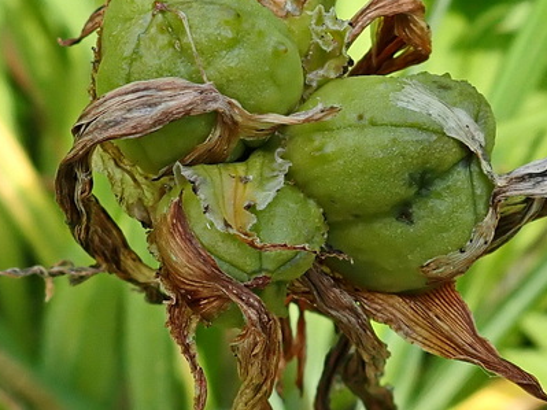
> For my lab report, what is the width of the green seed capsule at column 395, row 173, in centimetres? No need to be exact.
Probably around 2 cm.
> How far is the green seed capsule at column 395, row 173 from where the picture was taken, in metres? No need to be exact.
It's 0.12 m away.
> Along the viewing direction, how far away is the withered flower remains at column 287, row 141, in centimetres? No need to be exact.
Around 12 cm.
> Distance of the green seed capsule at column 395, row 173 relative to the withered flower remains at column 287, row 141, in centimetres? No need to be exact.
roughly 1 cm
